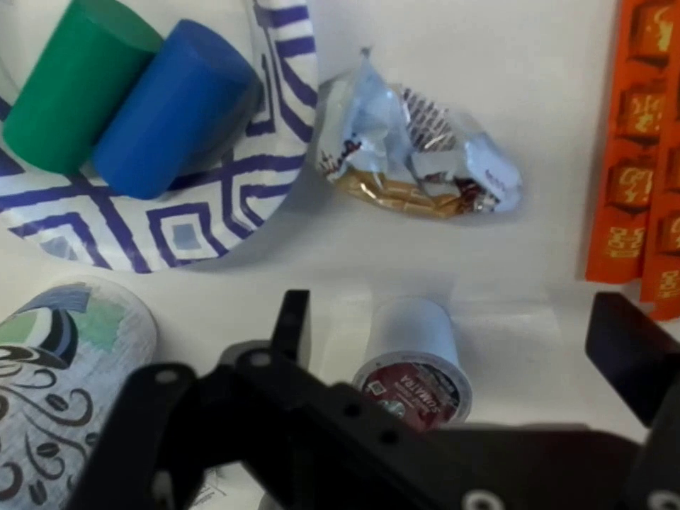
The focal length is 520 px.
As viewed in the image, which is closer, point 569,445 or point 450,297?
point 569,445

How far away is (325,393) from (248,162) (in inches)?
4.50

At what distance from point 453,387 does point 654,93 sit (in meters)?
0.126

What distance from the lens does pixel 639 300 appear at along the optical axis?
21.7 centimetres

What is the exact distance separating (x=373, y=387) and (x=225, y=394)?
0.107 metres

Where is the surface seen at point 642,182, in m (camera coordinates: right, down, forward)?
(0.111, -0.027, 0.189)

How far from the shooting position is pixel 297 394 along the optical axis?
0.318 ft

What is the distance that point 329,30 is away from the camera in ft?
0.593

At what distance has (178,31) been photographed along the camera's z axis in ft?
0.552

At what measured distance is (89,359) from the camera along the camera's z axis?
21.5cm

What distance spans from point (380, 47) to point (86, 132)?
4.31 inches

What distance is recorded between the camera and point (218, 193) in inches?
7.77

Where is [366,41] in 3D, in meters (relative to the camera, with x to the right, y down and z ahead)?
(0.009, -0.074, 0.181)

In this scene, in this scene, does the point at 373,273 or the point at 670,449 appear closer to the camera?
the point at 670,449

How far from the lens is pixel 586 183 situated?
199mm

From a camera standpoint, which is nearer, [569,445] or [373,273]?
[569,445]

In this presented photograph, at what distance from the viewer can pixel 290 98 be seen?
159 mm

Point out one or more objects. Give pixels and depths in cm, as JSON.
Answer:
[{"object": "crumpled wrapper", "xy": [417, 149], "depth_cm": 18.3}, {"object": "blue-and-white patterned dish", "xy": [197, 237], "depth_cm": 19.2}, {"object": "blue cylinder", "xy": [177, 105], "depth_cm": 17.5}, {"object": "green cylinder", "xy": [81, 85], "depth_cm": 17.8}, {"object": "white pod", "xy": [414, 354], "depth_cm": 19.7}]
